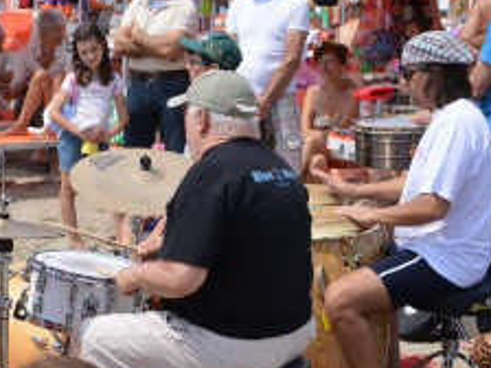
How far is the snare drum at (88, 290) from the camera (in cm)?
394.1
